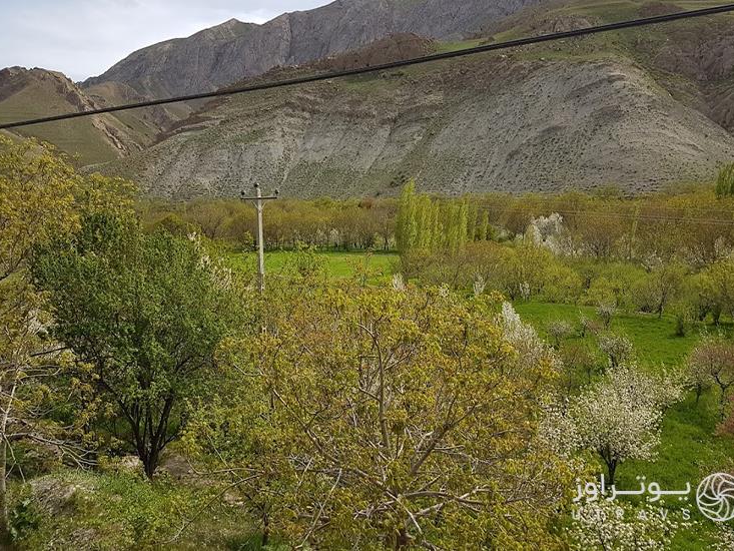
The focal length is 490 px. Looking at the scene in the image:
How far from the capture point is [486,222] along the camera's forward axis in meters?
57.9

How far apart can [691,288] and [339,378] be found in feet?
110

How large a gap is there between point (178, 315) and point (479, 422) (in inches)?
384

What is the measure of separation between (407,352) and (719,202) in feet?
153

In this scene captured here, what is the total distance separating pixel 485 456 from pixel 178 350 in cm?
967

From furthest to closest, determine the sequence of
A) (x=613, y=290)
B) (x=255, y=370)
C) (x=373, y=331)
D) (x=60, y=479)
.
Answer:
(x=613, y=290) > (x=60, y=479) > (x=255, y=370) > (x=373, y=331)

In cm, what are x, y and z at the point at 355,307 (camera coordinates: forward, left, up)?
(802, 19, -52)

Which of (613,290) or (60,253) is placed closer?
(60,253)

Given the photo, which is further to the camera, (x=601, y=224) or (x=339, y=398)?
(x=601, y=224)

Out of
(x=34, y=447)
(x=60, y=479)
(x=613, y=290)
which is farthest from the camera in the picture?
(x=613, y=290)

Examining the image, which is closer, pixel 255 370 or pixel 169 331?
pixel 255 370

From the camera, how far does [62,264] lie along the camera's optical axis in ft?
46.4

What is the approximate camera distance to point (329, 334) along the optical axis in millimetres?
10824

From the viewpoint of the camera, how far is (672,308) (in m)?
33.7

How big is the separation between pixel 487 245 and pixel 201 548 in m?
38.1

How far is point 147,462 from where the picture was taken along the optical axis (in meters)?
14.5

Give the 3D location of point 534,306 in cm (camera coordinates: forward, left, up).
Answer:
(3885, -1311, -241)

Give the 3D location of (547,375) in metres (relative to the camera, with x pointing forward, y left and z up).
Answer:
(6.56, -2.38, -1.32)

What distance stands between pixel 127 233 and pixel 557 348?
887 inches

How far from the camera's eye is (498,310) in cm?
2929

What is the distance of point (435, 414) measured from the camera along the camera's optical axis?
7.24 meters

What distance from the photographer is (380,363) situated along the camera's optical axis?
6.97 meters

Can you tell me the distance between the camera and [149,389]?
1258cm
